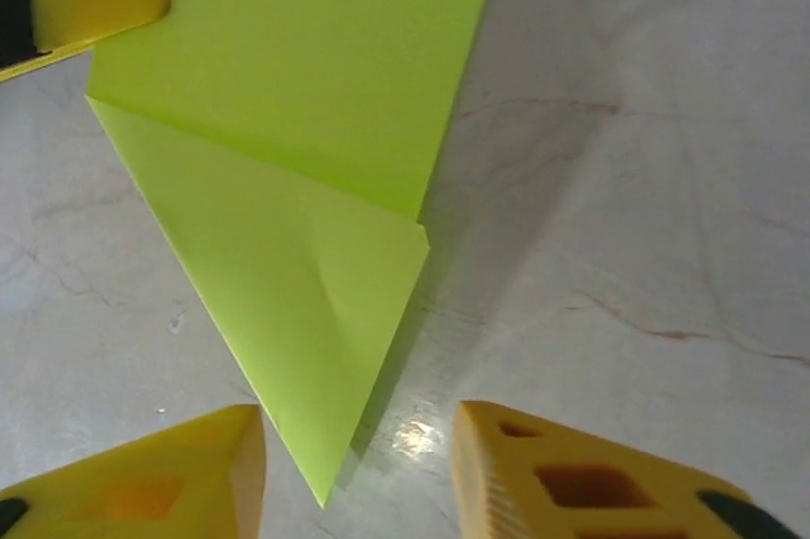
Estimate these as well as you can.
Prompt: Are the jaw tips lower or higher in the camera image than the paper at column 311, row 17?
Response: lower

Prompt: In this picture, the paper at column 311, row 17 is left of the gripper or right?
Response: left

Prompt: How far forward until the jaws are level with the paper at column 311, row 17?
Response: 102 millimeters

